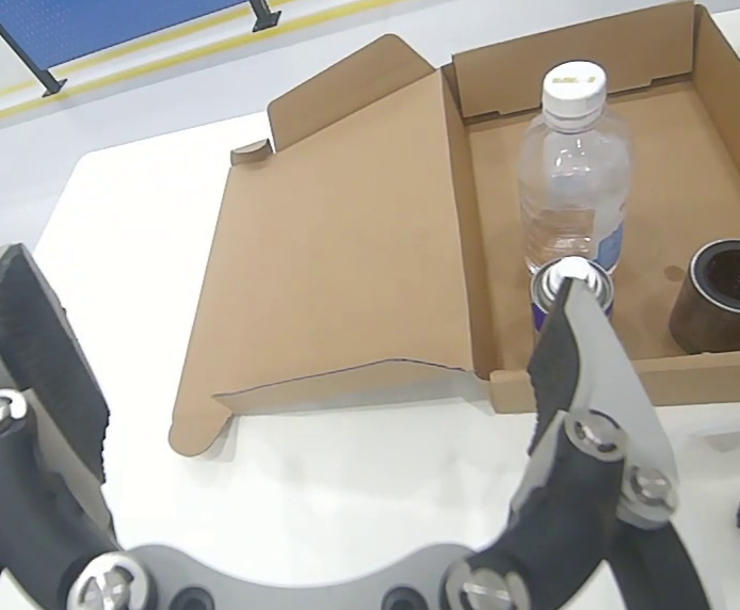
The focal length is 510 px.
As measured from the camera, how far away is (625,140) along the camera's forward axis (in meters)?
0.298

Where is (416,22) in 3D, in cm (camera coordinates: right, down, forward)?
(19.9, -114.6, 201.1)

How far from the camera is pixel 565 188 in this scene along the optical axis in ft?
0.984

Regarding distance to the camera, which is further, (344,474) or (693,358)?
(344,474)

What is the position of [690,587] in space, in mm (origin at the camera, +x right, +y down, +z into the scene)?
(46, 41, 81)

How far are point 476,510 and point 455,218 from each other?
202 millimetres

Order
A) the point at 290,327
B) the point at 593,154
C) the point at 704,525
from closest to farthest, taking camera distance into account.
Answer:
the point at 593,154 → the point at 704,525 → the point at 290,327

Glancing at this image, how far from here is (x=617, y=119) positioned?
0.980ft

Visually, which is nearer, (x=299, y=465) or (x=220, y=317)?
(x=299, y=465)

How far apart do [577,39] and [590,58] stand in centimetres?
2.1

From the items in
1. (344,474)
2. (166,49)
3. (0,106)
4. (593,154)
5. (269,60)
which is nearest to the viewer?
(593,154)

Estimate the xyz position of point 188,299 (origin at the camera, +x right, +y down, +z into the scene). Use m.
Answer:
(-0.186, -0.005, 0.511)

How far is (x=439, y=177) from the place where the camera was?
0.418m

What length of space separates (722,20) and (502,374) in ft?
1.459

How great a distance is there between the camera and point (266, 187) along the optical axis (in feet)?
1.769

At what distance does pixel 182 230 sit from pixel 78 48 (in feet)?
9.468

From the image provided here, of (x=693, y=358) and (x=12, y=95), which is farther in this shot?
(x=12, y=95)

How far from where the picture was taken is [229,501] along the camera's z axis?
1.315 ft

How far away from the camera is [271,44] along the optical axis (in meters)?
2.254

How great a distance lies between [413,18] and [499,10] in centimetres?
34.4

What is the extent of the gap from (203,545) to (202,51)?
102.08 inches

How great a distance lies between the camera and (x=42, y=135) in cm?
249.0

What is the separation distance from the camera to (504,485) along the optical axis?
0.362m
